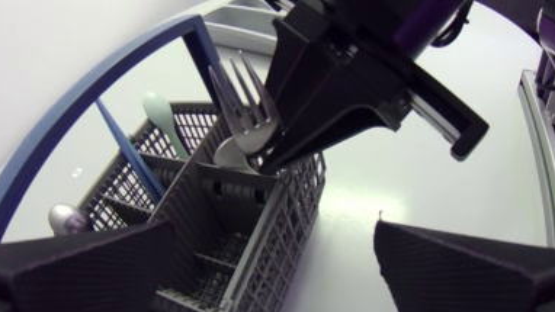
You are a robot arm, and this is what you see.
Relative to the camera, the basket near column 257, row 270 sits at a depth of 0.19 m.
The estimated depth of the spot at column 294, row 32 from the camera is 0.17 m.
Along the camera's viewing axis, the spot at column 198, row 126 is 0.30 m out.
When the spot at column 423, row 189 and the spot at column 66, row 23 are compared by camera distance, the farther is the spot at column 66, row 23.
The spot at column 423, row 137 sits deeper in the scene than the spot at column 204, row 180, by 0.12 m.
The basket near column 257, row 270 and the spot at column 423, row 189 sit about 0.21 m from each other.
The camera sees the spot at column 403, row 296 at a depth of 0.08 m.
